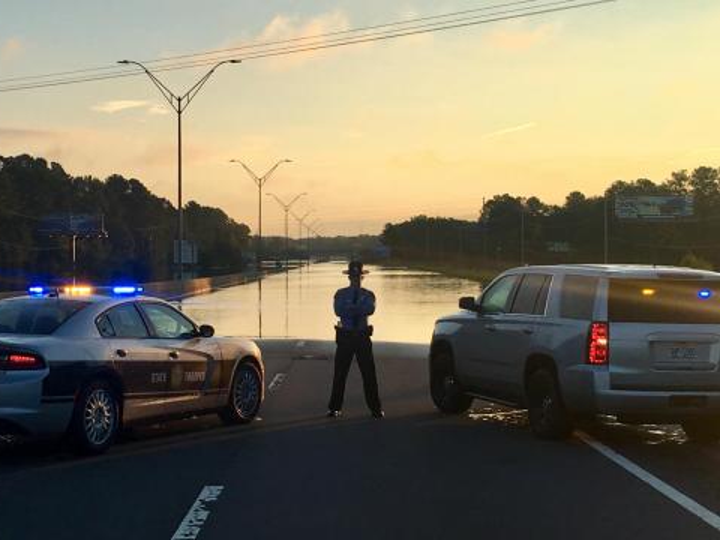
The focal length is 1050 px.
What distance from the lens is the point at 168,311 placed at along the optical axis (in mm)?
11442

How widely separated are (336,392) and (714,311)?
437 cm

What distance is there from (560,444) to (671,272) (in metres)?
2.06

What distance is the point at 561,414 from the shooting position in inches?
420

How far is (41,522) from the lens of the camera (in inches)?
280

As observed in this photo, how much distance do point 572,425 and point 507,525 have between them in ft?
12.7

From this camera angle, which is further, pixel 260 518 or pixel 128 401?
pixel 128 401

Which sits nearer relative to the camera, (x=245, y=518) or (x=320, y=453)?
(x=245, y=518)

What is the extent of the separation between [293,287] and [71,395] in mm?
64208

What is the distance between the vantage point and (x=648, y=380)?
33.3ft

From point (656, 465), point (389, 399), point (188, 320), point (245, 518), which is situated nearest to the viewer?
point (245, 518)

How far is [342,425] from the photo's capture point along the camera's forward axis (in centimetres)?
1194

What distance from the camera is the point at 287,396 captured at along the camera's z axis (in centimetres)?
1472

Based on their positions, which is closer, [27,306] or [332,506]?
[332,506]

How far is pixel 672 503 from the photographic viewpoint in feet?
26.3

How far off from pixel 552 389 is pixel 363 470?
2.58m

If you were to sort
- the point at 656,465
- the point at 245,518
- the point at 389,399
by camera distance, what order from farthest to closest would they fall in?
the point at 389,399, the point at 656,465, the point at 245,518

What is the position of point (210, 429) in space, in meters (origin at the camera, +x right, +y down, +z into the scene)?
(-1.69, 1.82, 11.85)

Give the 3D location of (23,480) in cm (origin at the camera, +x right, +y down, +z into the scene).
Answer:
(-281, 176, 865)

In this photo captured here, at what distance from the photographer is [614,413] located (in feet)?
33.5

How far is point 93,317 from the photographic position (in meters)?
10.1

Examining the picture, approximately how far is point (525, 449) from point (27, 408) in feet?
15.8

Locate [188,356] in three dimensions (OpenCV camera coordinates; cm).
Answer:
(-186, 93, 1129)
